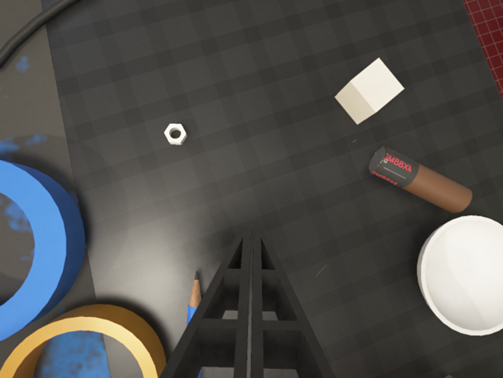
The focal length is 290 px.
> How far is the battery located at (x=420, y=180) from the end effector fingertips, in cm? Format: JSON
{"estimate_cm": 15.1}
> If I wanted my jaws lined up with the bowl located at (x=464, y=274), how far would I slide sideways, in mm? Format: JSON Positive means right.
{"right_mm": 158}
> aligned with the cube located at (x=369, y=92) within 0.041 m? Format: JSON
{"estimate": false}
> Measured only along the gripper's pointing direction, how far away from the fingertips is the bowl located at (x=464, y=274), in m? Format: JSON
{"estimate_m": 0.076}
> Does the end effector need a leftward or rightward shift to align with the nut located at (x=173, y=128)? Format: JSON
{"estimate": "left"}
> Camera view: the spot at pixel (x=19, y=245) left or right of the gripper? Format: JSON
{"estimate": "left"}
